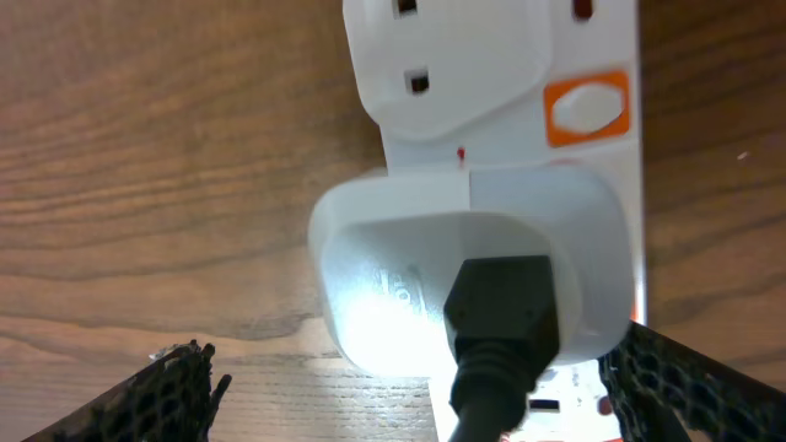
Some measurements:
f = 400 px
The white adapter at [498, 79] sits 10 centimeters from the camera.
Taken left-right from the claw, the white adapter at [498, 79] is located 3 centimeters to the right.
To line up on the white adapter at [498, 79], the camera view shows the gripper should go up.
